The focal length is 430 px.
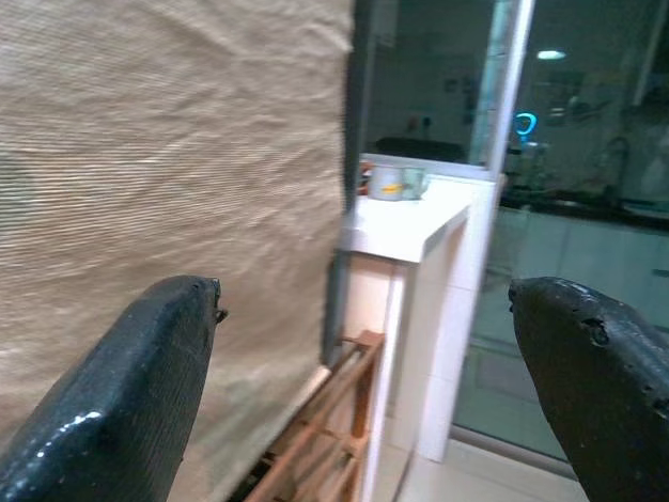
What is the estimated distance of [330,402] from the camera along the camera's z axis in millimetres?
490

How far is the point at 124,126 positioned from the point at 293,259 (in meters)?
0.19

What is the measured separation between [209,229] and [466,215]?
31.61 inches

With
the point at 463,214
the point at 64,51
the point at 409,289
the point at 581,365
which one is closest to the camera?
the point at 581,365

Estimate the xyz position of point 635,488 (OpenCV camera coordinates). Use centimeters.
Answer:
(4.4, 3.5, 6.3)

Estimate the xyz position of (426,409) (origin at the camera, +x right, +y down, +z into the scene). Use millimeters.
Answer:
(238, 407, 1108)

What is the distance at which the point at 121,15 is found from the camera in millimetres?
182

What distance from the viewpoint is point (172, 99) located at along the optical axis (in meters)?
0.21

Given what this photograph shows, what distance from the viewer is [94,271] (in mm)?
194

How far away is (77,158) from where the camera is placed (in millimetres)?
177

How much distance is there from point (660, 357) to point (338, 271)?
41.6cm

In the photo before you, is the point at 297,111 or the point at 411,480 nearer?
the point at 297,111

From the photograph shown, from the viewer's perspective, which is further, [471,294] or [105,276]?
[471,294]

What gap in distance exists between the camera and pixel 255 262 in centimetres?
30.7

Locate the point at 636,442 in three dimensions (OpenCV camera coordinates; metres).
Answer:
(0.044, 0.028, 0.062)

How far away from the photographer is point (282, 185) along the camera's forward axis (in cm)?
32.2

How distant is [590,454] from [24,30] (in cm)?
20.8

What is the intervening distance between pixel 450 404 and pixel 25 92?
3.652 ft

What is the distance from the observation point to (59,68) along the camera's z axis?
164mm

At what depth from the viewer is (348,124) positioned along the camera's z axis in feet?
1.41

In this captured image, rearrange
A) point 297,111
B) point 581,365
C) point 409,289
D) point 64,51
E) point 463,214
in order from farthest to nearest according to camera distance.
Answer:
point 463,214 > point 409,289 > point 297,111 > point 64,51 > point 581,365

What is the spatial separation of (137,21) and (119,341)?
0.18 meters

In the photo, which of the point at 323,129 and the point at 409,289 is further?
the point at 409,289
